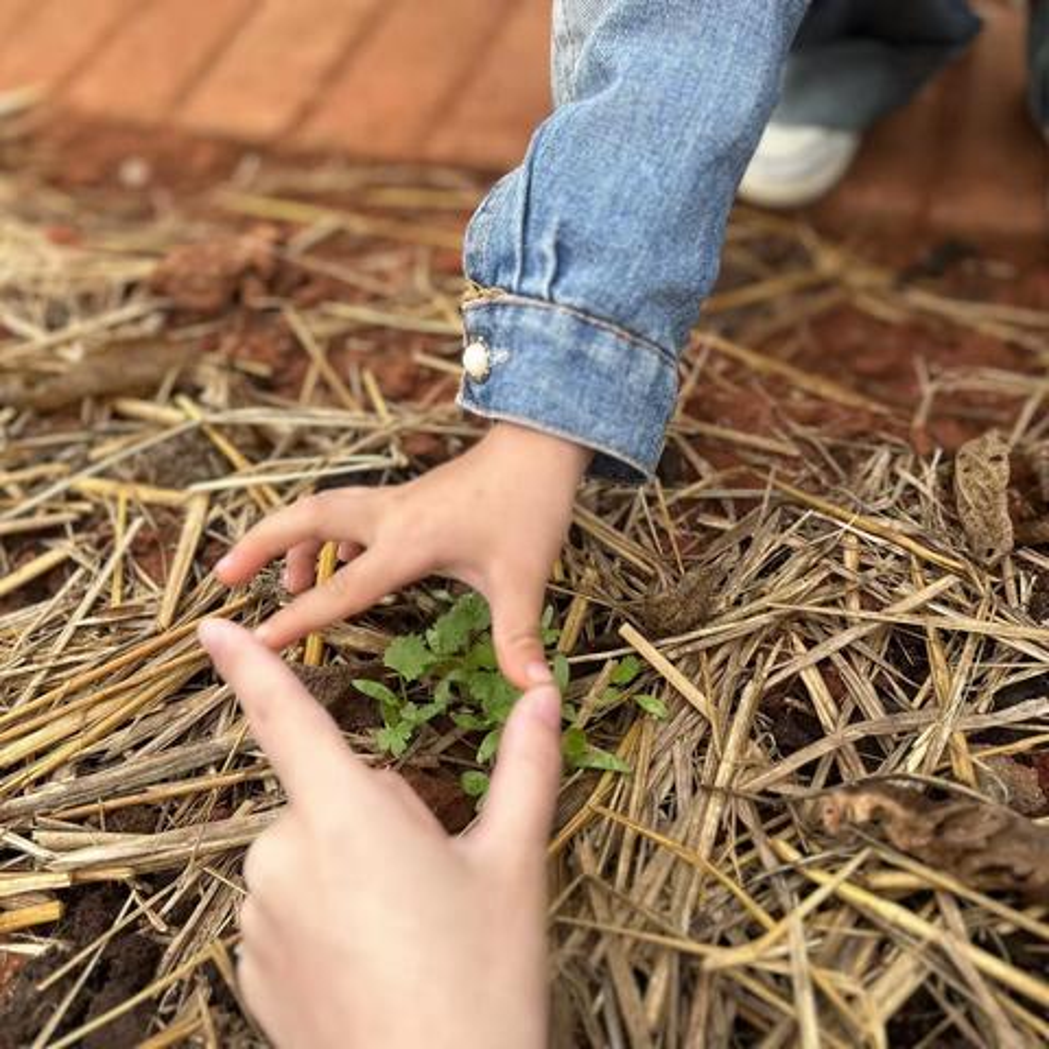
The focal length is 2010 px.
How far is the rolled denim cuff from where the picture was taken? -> Depth: 0.749 m.
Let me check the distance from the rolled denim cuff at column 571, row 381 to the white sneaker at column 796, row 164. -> Approximately 0.462 m.
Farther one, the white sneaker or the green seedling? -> My answer is the white sneaker.
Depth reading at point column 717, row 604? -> Point column 717, row 604 sits about 0.833 m away.
